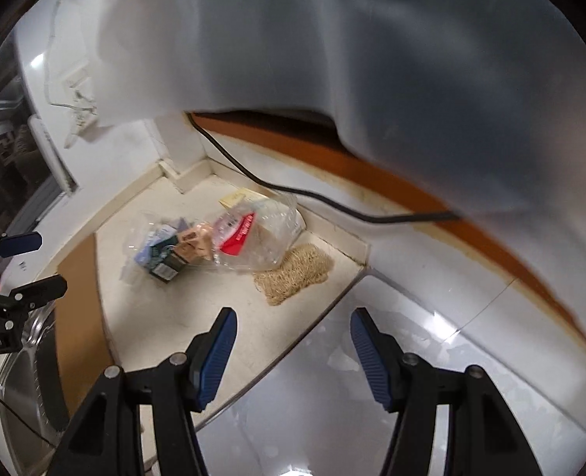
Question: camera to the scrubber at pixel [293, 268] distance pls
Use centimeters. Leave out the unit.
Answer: 25.4

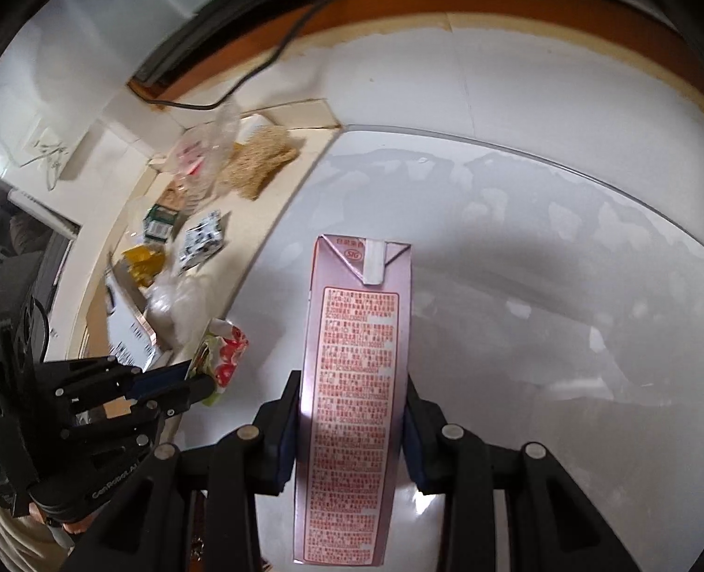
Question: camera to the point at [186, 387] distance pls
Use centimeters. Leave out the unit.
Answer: 15.9

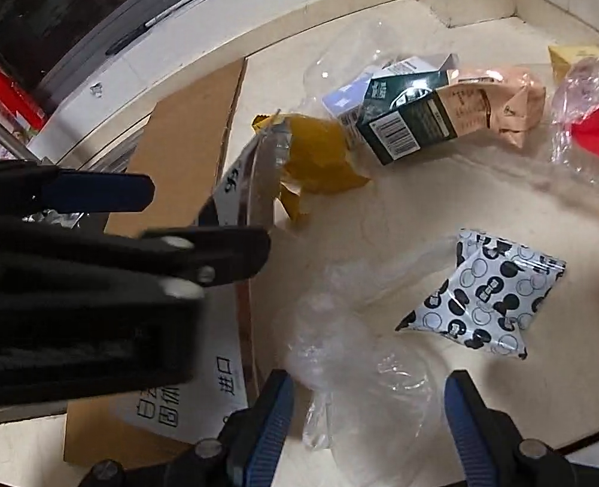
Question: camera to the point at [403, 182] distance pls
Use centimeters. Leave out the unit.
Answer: 22.5

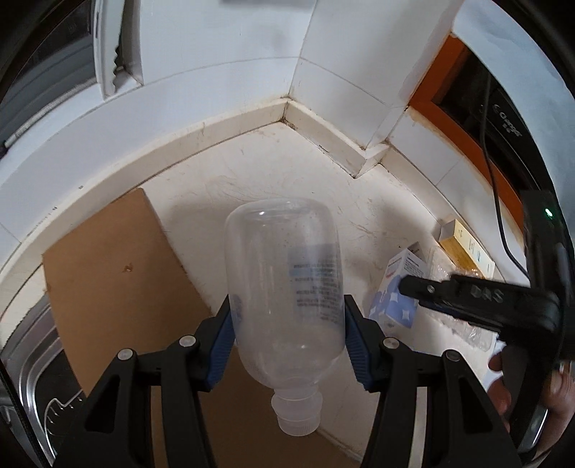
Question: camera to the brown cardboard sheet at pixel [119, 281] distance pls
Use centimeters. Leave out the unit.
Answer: 15.9

